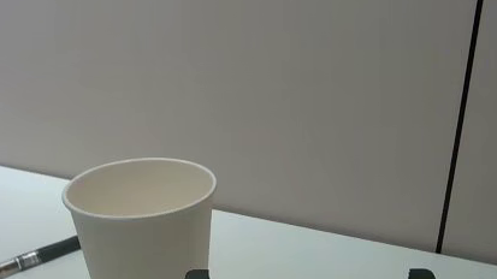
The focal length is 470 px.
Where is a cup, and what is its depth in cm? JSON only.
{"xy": [125, 223], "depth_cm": 24.4}
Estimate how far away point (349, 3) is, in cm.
38.0
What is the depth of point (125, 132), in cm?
51.4
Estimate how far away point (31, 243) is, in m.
0.435
